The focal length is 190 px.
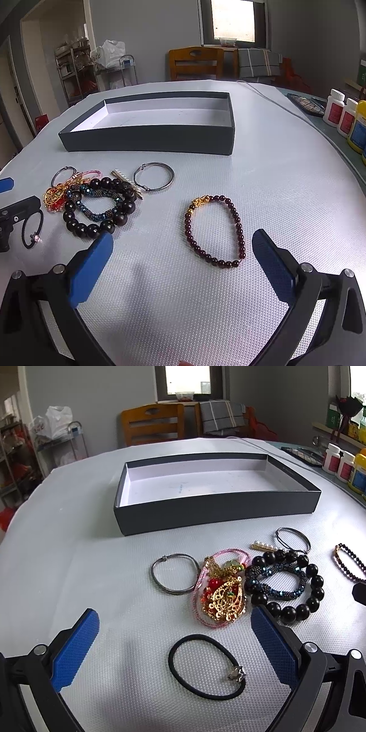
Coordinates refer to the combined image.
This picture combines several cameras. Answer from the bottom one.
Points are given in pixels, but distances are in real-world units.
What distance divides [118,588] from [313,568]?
196mm

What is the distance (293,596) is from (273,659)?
0.299 ft

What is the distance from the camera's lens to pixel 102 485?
34.4 centimetres

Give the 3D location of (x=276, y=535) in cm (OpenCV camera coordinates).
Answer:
(11.3, -1.7, 20.7)

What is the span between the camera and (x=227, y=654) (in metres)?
0.119

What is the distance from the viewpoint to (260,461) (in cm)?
34.8

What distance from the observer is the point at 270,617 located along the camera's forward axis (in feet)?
0.295

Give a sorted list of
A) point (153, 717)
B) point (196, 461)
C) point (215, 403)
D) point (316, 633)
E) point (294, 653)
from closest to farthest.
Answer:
point (294, 653) → point (153, 717) → point (316, 633) → point (196, 461) → point (215, 403)

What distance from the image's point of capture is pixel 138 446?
0.567 metres

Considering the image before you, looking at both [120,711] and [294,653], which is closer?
[294,653]

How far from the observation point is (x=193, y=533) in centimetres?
22.0

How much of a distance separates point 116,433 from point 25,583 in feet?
4.187

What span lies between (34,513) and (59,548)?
0.603 feet

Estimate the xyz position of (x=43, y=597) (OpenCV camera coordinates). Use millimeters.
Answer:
(-151, 52, 158)

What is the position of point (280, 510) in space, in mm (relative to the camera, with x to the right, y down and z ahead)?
(136, -54, 235)

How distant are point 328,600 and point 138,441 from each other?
1330mm

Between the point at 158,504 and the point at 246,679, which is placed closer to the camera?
the point at 246,679

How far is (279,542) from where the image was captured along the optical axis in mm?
204

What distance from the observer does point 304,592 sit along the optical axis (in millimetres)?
154

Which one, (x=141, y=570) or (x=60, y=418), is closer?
(x=141, y=570)

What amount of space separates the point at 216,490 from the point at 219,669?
25.2 centimetres

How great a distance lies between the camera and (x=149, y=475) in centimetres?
33.3

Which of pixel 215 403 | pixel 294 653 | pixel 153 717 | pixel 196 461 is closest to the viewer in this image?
pixel 294 653
